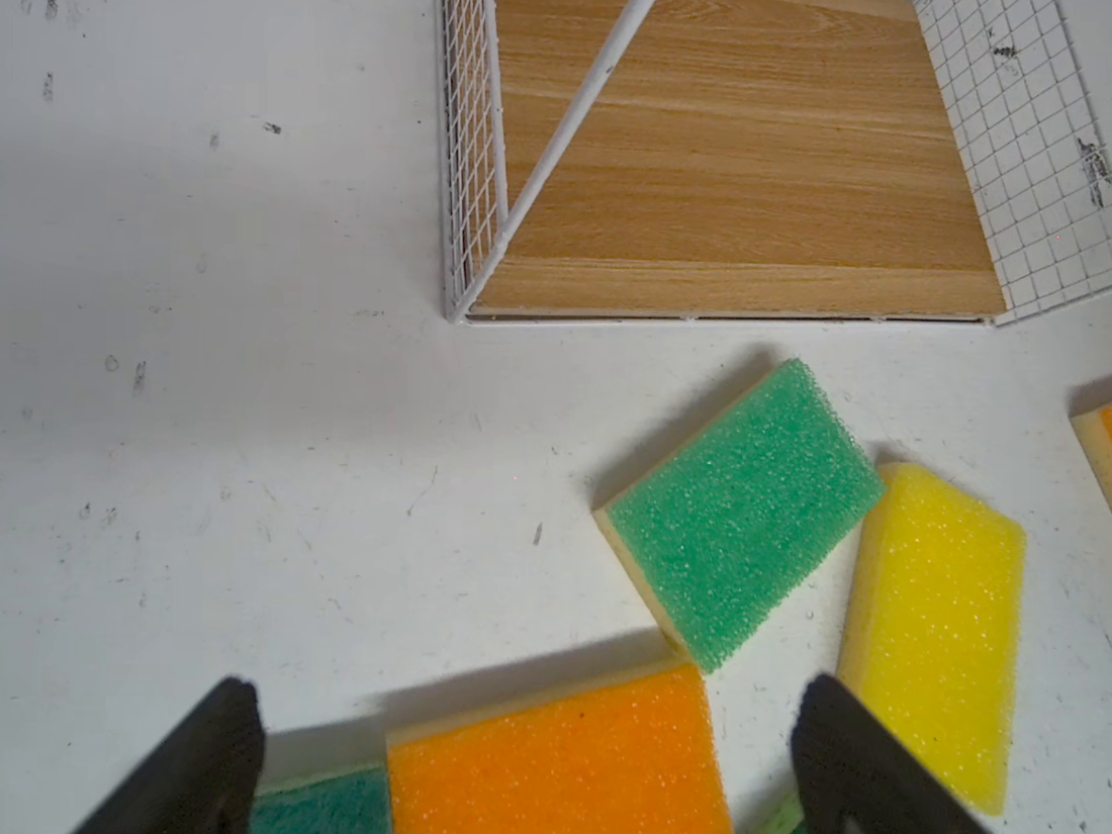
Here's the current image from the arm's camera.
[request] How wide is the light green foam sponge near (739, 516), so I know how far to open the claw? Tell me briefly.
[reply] I'd put it at 0.069 metres.
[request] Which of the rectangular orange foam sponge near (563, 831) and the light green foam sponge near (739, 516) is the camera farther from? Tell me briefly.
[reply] The light green foam sponge is further.
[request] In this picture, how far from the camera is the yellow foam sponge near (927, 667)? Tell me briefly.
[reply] 0.282 metres or so.
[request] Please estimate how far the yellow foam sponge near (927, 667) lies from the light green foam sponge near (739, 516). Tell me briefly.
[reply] I get 0.099 metres.
